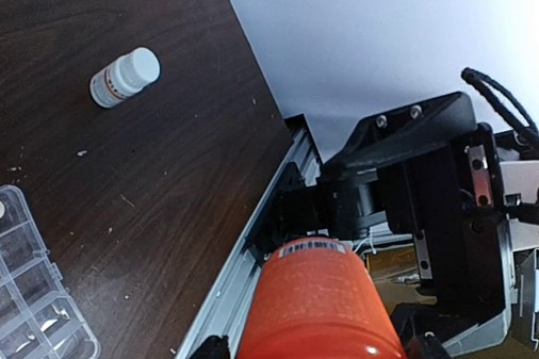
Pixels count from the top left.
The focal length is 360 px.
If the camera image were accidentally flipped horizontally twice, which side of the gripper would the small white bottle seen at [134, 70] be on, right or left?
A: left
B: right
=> A
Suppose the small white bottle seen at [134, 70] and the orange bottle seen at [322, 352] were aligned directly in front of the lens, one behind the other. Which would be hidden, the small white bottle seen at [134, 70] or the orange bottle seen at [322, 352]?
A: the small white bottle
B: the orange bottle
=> A
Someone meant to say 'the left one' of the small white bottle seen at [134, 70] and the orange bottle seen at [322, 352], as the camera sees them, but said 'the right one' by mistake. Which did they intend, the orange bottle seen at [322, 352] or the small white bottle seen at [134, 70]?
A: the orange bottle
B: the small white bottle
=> B
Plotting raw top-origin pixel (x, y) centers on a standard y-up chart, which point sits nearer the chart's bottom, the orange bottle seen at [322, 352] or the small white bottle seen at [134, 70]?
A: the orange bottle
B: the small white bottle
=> B
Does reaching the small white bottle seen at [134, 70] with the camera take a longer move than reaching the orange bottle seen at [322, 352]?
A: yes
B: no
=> A
